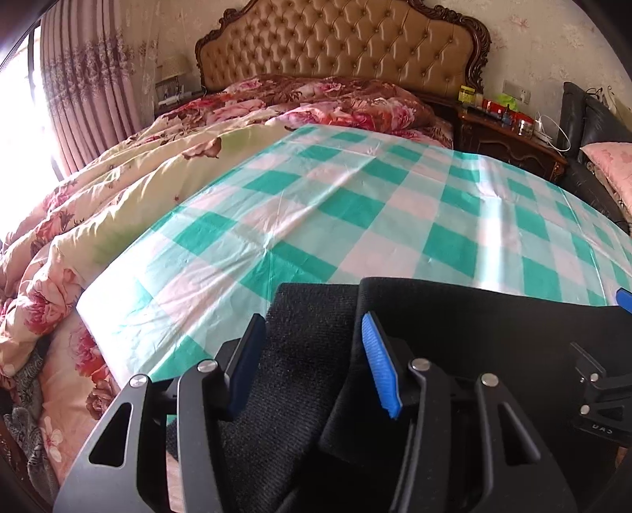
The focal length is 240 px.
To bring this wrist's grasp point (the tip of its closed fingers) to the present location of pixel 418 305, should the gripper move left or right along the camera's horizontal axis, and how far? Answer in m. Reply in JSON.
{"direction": "right", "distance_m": 0.061}

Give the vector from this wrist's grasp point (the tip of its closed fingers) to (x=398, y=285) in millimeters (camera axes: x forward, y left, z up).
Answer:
(8, -50, 19)

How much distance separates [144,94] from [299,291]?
7.835 feet

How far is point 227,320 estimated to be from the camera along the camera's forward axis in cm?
16.1

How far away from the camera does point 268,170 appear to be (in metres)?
0.33

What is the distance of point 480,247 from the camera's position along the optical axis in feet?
0.70

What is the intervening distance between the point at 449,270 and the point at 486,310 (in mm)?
70

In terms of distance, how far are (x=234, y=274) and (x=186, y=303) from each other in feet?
0.15

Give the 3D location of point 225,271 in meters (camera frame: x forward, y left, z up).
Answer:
(0.193, 0.074, -0.010)

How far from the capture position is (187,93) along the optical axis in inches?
59.51

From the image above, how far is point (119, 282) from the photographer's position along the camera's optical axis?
194 mm

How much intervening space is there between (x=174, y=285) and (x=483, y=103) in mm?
1390

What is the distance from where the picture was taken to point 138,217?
352 mm

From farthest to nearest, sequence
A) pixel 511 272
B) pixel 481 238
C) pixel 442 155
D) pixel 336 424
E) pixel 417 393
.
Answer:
1. pixel 442 155
2. pixel 481 238
3. pixel 511 272
4. pixel 336 424
5. pixel 417 393

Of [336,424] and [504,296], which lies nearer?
[336,424]

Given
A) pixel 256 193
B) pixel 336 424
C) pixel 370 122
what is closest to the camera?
pixel 336 424

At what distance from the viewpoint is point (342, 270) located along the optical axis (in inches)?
7.71

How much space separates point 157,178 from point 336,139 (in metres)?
0.35

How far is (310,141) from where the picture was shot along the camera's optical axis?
1.349ft

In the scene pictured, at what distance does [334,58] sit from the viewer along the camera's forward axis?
107.7cm

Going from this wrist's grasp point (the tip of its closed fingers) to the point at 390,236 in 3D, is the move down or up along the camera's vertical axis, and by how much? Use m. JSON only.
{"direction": "up", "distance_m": 0.057}

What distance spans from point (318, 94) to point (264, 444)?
1172mm

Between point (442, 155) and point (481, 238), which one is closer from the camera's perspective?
point (481, 238)

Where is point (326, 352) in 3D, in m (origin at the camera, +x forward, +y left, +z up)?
(0.122, -0.007, -0.049)

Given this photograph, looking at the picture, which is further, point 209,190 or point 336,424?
point 209,190

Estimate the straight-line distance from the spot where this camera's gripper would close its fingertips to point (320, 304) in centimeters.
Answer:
1.5

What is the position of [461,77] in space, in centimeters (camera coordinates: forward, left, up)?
(81.9, -76.0, 94.1)
